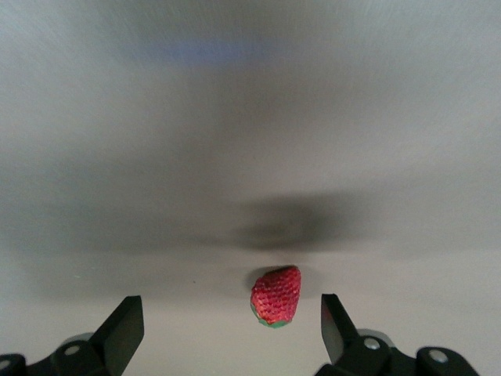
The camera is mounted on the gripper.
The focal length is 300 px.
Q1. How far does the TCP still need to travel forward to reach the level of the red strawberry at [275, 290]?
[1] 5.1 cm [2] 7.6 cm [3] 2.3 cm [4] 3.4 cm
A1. 3

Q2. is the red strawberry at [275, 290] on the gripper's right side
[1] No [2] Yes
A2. 2

